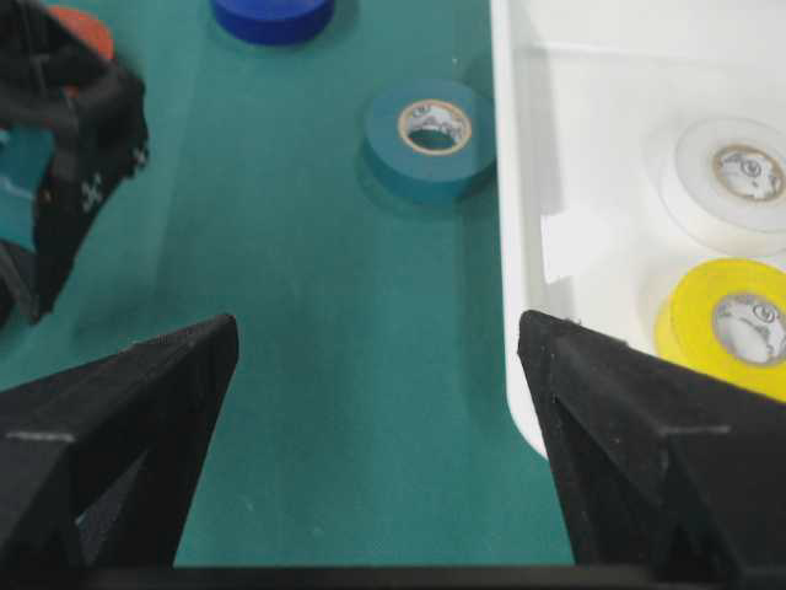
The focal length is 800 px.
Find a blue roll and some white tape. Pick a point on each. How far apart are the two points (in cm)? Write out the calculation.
Blue roll: pixel (254, 21), depth ≈ 42.9 cm
White tape: pixel (725, 175), depth ≈ 39.7 cm
Gap in the image plane ≈ 25.5 cm
Depth gap = 42.9 - 39.7 = 3.2 cm
Distance = sqrt(gap in the image plane^2 + depth gap^2) = sqrt(25.5^2 + 3.2^2) = 25.7 cm
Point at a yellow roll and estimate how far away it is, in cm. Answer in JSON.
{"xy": [721, 322], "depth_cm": 35.1}
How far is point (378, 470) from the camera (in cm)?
32.4
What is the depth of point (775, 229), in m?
0.38
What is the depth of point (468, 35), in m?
0.46
